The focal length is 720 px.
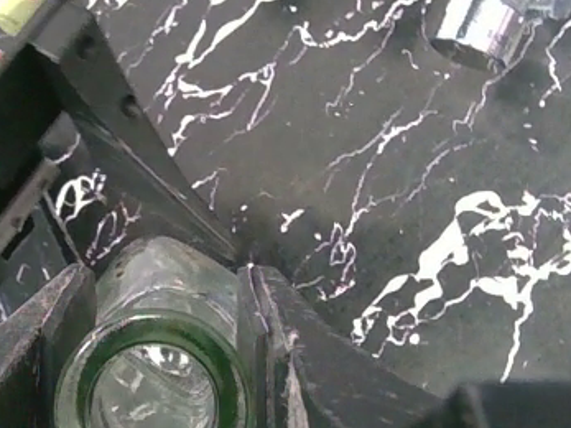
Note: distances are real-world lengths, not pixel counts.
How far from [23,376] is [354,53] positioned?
0.326 m

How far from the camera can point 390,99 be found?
0.370 meters

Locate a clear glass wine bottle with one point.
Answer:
(153,397)

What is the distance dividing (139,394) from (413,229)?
0.241 m

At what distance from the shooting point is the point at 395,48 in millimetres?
375

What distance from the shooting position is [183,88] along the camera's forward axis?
17.52 inches

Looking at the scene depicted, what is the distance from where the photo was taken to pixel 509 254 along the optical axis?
324 mm

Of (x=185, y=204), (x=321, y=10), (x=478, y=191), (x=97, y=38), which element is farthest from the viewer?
(x=321, y=10)

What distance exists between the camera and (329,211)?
14.69 inches

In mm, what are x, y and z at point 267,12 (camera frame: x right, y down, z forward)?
(-12, -120, 424)

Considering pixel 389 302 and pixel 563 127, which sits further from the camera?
pixel 389 302

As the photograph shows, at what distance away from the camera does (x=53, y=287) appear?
0.399ft

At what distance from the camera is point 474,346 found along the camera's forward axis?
1.058 feet

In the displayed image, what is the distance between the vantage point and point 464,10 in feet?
0.987

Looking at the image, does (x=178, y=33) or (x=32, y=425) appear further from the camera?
(x=178, y=33)

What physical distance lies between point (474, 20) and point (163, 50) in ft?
0.749

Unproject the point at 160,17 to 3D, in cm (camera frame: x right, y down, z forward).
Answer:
(-8.5, -13.2, 47.0)

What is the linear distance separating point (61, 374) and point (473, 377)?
0.244 metres
